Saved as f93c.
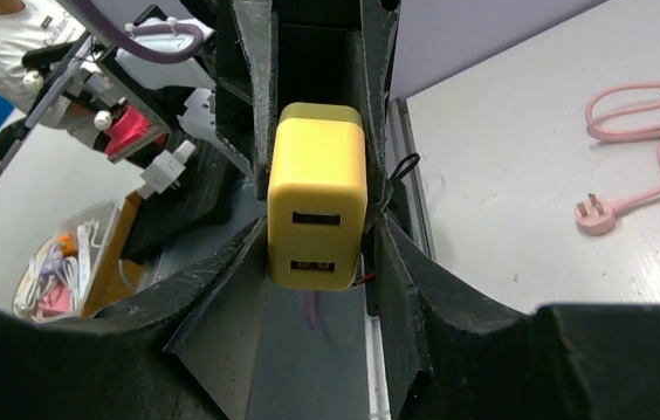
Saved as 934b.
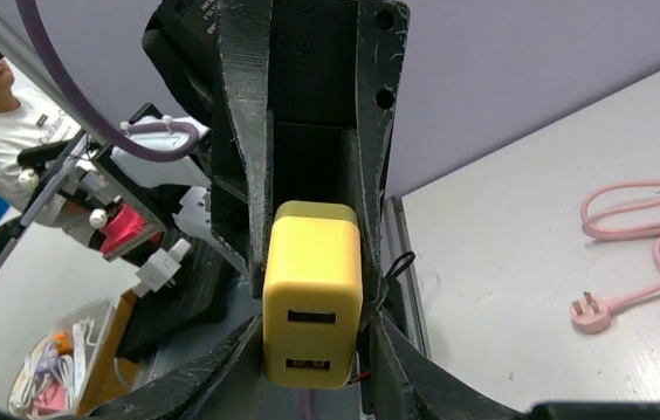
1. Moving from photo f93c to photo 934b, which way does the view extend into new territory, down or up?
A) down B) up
B) up
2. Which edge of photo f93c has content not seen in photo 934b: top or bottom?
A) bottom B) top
A) bottom
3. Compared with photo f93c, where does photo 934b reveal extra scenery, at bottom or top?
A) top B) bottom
A) top
